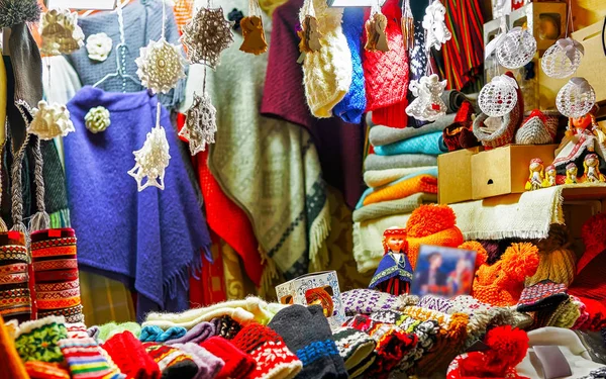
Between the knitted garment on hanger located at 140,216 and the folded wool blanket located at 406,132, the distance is 0.88 m.
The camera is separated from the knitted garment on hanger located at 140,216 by 3.61 m.
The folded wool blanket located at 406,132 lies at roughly 3.63 m from the camera.
